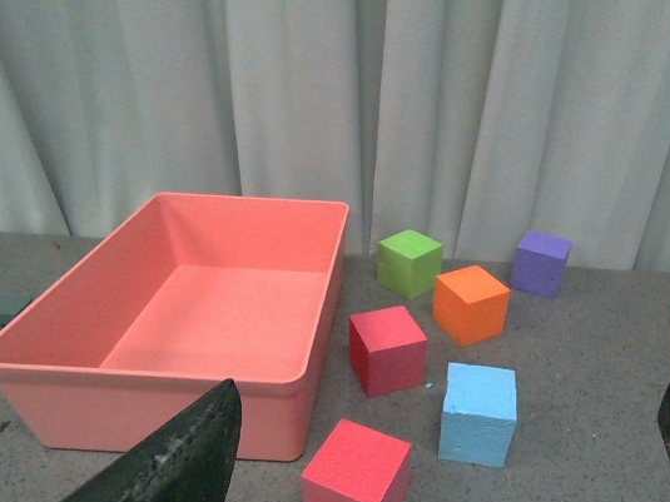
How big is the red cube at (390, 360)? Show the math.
Physical size ≈ 8.3 cm
Edges: (380, 309), (396, 390)
Size in pixels = √((396 − 380)² + (390 − 309)²) = 83 px
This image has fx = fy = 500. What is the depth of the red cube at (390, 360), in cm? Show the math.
Depth = focal length × physical size ÷ size in pixels = 500 × 8.3 ÷ 83 = 50.0 cm
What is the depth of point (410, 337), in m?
0.48
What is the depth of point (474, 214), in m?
0.71
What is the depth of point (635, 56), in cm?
59.1
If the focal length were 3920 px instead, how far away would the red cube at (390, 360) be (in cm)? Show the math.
Depth = focal length × physical size ÷ size in pixels = 3920 × 8.3 ÷ 83 = 392.0 cm
